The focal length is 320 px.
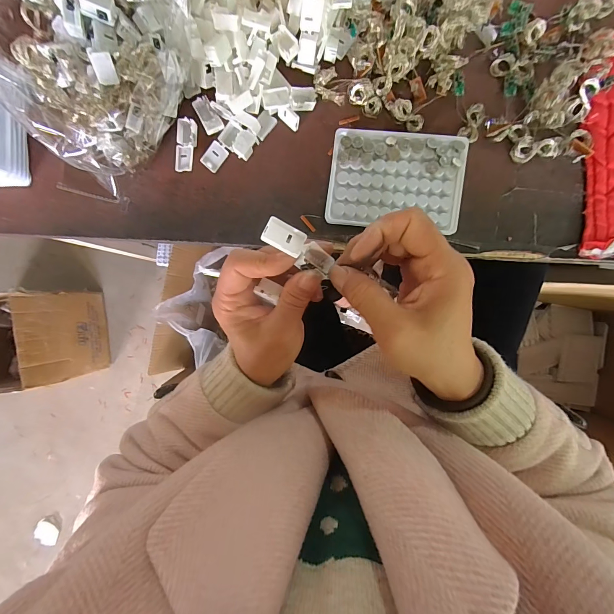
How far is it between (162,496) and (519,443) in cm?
25.4

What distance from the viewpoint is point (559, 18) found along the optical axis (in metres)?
0.306

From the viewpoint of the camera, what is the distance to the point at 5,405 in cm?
115.8

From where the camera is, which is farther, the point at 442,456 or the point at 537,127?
the point at 537,127

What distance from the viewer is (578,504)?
0.243 meters

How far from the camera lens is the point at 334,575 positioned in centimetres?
18.1

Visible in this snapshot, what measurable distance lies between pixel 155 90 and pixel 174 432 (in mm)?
331

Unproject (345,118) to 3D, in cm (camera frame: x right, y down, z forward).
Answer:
(4.1, -20.1, 33.8)

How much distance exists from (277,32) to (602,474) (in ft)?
1.599

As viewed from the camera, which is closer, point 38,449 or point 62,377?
point 62,377

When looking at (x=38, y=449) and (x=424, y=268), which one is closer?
(x=424, y=268)

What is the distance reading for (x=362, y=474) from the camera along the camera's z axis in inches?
8.05

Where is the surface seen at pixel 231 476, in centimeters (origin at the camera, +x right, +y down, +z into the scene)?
(-5.3, 11.8, 22.3)

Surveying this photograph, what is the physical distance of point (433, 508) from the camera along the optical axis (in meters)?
0.172

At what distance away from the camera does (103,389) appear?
3.712 ft

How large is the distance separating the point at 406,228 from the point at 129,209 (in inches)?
12.65

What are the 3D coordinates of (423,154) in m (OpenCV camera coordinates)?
(0.116, -0.152, 0.318)

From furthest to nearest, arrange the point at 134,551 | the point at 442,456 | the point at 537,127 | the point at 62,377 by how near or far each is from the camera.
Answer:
1. the point at 62,377
2. the point at 537,127
3. the point at 442,456
4. the point at 134,551

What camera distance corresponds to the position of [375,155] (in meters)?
0.322

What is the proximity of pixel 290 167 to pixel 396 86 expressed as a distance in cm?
13.8

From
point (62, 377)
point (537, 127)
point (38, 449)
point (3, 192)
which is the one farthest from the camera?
point (38, 449)

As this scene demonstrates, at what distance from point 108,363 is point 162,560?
1.101 meters

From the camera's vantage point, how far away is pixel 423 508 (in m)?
0.171
